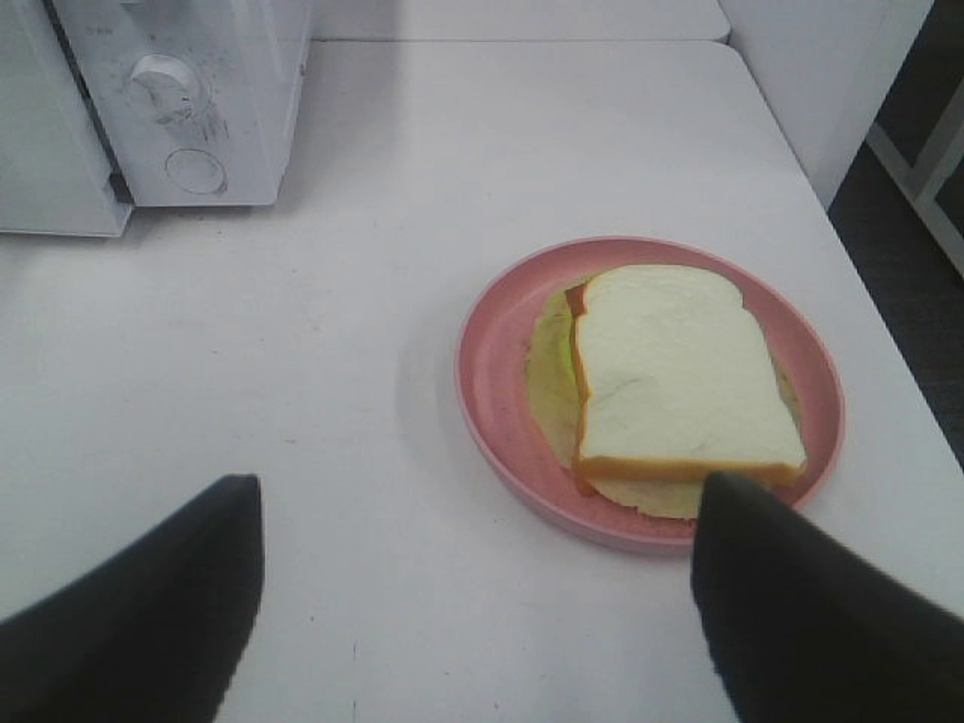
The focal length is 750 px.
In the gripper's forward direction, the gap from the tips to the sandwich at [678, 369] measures 251 mm.
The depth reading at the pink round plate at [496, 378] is 432 mm.
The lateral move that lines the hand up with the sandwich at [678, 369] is 106 mm to the right.
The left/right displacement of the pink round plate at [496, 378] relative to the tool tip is 14 mm to the right.
